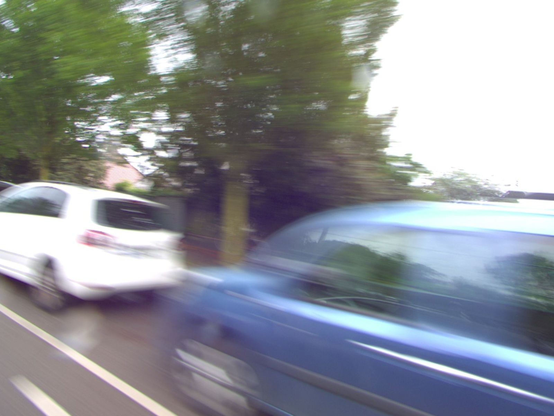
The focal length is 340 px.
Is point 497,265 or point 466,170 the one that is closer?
point 497,265

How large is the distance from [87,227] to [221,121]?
2676 mm

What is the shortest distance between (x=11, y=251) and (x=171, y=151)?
5.89 metres

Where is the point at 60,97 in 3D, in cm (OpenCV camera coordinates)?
(-583, -286, 931)

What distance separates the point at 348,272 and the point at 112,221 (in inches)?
117

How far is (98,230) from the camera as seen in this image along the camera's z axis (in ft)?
13.9

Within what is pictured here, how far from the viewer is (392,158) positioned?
939 centimetres

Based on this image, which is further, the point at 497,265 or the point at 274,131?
the point at 274,131

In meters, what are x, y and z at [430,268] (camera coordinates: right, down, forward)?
(0.86, 0.32, 1.89)

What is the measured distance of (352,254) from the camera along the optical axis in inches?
144

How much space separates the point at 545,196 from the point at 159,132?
9338 mm

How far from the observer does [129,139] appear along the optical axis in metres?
12.3

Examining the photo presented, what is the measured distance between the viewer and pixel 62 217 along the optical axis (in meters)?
4.36

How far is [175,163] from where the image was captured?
1112cm

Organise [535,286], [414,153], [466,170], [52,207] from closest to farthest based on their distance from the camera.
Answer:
[535,286], [52,207], [414,153], [466,170]

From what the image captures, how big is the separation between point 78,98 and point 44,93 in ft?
2.49

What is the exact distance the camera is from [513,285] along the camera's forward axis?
1702 mm

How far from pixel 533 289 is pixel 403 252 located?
2.05 ft

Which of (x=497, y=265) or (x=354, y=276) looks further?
(x=354, y=276)

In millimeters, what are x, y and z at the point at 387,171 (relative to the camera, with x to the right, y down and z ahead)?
(2769, -870, 8542)

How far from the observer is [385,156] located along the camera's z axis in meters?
10.1

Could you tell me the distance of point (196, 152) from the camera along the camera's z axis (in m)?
8.48

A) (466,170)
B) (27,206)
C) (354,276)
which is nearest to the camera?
(354,276)
